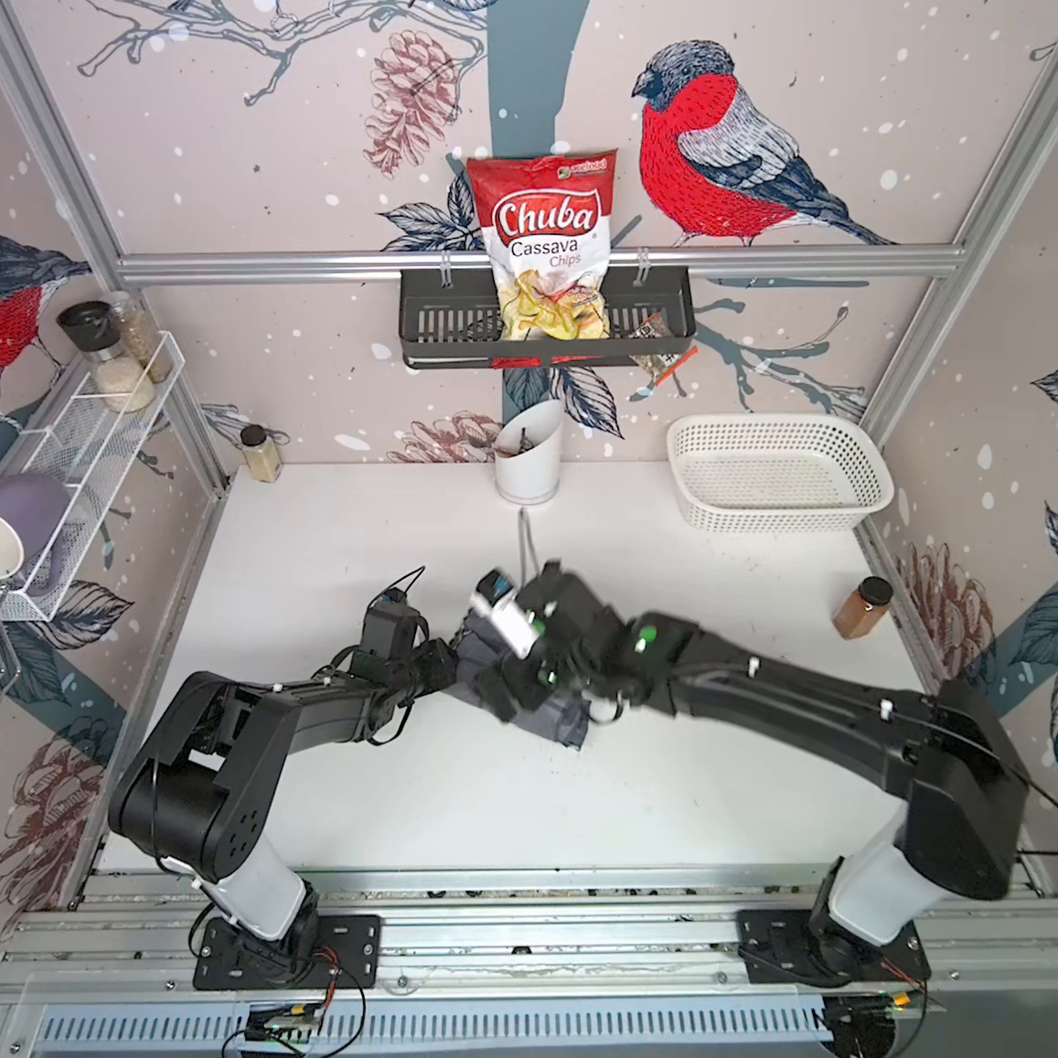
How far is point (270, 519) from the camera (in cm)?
122.7
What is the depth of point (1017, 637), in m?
0.882
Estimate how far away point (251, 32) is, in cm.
76.3
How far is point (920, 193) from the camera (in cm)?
91.0
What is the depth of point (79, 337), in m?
0.808
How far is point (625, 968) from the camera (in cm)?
73.8
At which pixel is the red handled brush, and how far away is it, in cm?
(646, 392), 117.8 cm
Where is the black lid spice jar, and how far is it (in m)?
(95, 327), 0.791 m
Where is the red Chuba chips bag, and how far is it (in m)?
(547, 222), 0.821 m
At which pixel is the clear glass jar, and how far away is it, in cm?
(141, 339), 86.7 cm
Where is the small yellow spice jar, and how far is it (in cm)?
(261, 451), 118.2 cm
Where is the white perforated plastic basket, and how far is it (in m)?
(735, 473), 1.231 m
